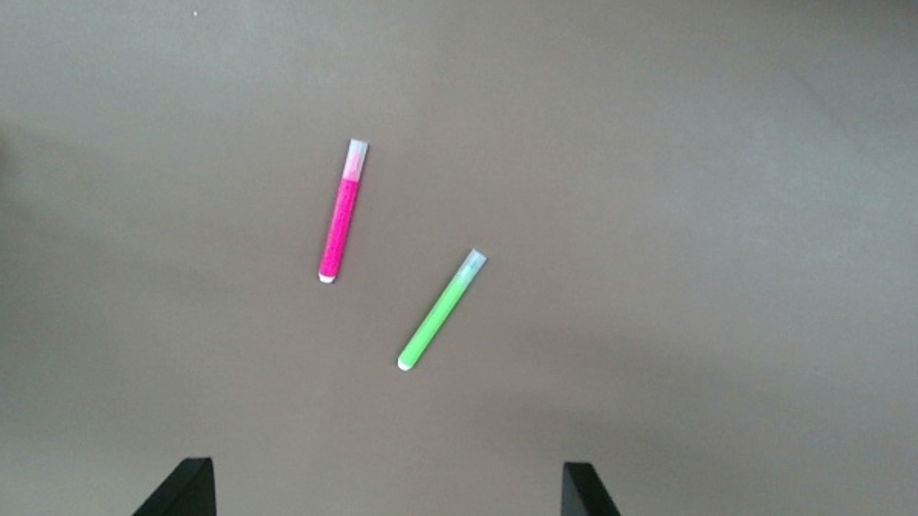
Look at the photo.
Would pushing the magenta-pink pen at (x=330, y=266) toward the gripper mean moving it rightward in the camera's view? yes
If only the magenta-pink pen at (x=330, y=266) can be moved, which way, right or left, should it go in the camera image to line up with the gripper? right
